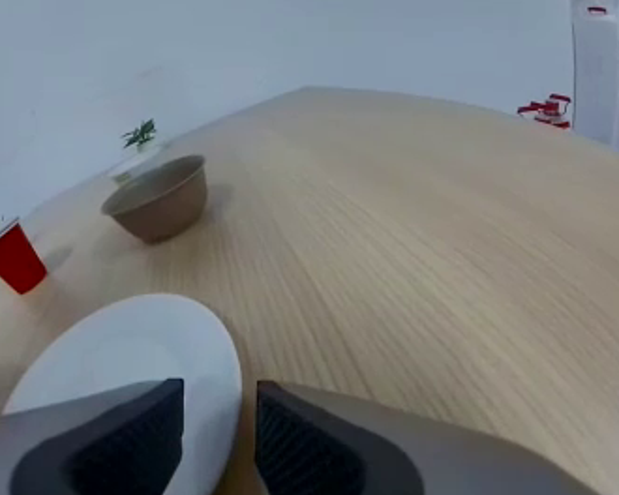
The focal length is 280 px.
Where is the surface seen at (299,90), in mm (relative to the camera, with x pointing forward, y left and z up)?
(808, 12, 472)

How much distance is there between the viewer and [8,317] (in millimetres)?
191

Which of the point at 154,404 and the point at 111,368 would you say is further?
the point at 111,368

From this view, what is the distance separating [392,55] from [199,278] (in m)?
1.075

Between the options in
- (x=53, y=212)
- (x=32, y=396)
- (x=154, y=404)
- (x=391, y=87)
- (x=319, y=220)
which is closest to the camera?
(x=154, y=404)

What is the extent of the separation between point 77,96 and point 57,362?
35.87 inches

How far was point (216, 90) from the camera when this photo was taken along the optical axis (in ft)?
2.542

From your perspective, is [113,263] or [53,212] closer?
[113,263]

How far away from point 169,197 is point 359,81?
92.8 centimetres

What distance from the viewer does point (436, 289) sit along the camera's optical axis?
0.147 m

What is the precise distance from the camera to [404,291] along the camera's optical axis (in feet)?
0.494

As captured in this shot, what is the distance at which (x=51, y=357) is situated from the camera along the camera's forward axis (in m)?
0.127

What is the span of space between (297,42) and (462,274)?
36.12 inches

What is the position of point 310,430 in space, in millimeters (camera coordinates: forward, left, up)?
(77, -3, -54)

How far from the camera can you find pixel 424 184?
228 millimetres

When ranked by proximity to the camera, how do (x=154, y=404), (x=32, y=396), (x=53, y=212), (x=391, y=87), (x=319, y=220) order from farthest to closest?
1. (x=391, y=87)
2. (x=53, y=212)
3. (x=319, y=220)
4. (x=32, y=396)
5. (x=154, y=404)

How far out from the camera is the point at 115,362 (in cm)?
12.8

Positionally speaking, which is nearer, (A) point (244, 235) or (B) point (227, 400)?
(B) point (227, 400)

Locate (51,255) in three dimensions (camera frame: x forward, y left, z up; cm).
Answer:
(29.0, 35.6, -1.3)

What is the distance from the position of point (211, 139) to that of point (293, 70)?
0.453 meters

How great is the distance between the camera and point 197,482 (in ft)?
0.269

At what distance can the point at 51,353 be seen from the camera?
130 mm

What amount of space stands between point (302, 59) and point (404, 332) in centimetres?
93.8
